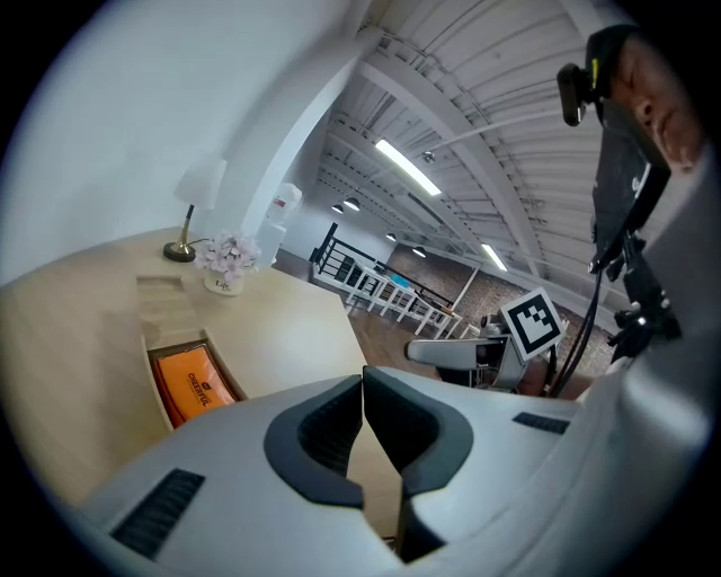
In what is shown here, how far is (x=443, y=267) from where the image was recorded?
5.05 metres

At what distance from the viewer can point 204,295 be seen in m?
0.39

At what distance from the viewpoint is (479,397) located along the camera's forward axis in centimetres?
5.9

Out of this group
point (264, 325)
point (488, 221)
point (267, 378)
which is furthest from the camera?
point (488, 221)

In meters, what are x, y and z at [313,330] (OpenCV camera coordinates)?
(-0.167, 0.154, 0.565)

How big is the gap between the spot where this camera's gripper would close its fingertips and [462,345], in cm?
11.6

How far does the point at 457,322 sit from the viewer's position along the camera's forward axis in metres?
4.30

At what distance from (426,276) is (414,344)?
5182mm

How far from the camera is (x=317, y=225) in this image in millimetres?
4677

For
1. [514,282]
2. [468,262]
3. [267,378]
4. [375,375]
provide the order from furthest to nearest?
[468,262], [514,282], [267,378], [375,375]

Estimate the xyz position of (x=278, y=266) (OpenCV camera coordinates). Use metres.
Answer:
(-1.704, -0.406, 3.266)

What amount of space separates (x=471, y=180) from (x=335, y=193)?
3592mm

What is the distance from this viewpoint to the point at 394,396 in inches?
2.97

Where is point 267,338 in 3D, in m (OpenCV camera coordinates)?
(-0.254, 0.141, 0.413)

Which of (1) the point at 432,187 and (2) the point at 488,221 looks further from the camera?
(2) the point at 488,221

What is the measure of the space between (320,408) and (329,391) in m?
0.01

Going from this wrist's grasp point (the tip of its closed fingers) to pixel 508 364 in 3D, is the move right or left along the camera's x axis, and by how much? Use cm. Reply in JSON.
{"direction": "right", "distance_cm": 14.3}

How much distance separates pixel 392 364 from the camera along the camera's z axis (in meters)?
2.13

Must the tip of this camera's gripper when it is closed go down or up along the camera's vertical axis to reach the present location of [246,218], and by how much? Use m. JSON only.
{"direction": "up", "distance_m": 0.524}

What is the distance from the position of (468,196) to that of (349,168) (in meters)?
3.04

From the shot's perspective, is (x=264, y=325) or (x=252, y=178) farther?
(x=252, y=178)

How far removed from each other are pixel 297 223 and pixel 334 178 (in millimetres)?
1671

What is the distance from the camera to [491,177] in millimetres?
1640

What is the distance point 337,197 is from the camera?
15.169 feet

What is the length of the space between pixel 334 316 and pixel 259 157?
1.11m

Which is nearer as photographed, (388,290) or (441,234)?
(388,290)

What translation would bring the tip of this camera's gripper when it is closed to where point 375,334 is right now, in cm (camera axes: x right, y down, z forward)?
(21.5, 73.7, 262.8)
